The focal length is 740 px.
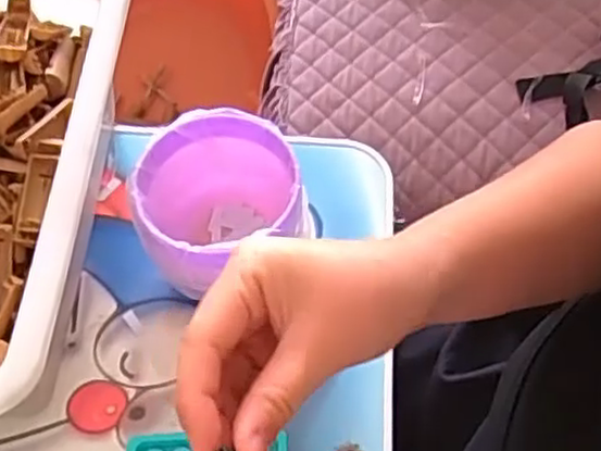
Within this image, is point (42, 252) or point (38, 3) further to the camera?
point (38, 3)

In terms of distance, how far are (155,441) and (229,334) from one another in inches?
7.85

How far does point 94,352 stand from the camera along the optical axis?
52.7 centimetres

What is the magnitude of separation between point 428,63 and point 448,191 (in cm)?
14.2

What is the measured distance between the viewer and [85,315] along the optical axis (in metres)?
0.541

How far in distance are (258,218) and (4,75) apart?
0.664 feet

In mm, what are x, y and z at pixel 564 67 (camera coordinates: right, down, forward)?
(265, -158, 724)

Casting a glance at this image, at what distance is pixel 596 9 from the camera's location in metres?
0.757

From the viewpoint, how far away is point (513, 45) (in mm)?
739

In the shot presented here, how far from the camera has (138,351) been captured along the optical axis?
526mm

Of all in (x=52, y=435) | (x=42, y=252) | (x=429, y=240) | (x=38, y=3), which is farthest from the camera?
(x=38, y=3)

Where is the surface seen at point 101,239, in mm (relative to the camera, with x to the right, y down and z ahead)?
(-149, 10, 574)

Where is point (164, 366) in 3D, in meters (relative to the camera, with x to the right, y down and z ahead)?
(-0.092, 0.096, 0.521)

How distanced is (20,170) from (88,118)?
5.4 cm

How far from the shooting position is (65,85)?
1.725 feet

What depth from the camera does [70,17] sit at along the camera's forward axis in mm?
567

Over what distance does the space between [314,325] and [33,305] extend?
0.190 meters

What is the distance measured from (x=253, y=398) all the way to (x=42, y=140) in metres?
0.279

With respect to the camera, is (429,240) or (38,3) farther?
(38,3)

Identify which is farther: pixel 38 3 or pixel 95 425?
pixel 38 3

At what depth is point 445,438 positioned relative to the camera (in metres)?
0.503

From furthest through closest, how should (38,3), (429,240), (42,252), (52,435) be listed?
(38,3) → (52,435) → (42,252) → (429,240)

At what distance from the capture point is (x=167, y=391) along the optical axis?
51.4 cm
